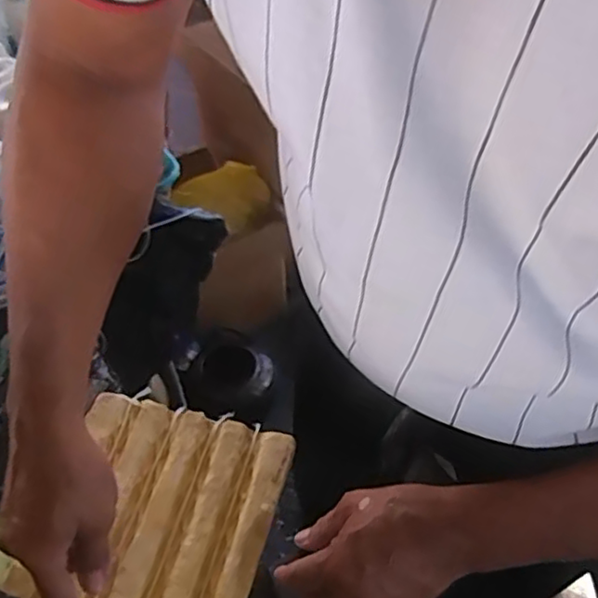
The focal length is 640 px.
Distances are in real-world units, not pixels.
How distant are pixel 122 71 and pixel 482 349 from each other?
0.27m

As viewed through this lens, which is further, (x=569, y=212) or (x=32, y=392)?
(x=32, y=392)

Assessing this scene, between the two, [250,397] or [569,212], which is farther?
[250,397]

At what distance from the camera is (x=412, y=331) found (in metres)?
0.30

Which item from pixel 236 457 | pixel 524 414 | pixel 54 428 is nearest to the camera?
pixel 524 414

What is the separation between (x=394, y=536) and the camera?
0.39 meters

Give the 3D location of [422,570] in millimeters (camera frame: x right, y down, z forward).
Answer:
(81, 179, 395)

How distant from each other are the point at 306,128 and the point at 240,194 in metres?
1.20

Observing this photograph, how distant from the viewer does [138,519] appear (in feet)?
1.69

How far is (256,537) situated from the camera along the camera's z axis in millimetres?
503

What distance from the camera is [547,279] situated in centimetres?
26.8

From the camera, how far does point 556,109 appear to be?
0.21 m

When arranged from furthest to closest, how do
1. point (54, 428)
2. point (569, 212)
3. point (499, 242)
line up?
point (54, 428), point (499, 242), point (569, 212)

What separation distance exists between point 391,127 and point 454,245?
5.3 cm

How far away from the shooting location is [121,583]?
18.69 inches

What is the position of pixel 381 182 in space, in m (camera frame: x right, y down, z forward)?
(0.030, -0.040, 0.244)

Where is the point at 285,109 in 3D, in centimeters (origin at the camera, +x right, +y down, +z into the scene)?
(-0.5, -6.9, 26.0)

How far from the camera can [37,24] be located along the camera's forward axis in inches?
15.91

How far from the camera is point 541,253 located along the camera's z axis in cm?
25.9

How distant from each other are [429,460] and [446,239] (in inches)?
18.62

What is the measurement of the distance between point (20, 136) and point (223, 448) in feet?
0.94

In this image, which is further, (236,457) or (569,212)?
(236,457)

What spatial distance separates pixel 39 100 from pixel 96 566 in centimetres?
30.8
